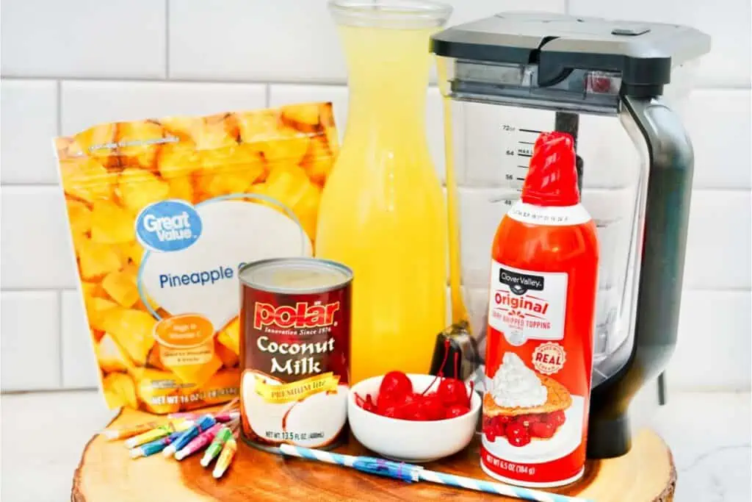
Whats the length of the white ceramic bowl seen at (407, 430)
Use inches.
3.2 inches.
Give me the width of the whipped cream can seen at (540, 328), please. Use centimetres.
6.3 centimetres.
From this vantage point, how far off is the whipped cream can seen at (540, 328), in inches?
35.9 inches.
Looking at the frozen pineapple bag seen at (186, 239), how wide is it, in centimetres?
18.6 centimetres.
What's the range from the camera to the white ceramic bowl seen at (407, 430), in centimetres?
94.4 centimetres.
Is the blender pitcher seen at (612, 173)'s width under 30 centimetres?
Yes.
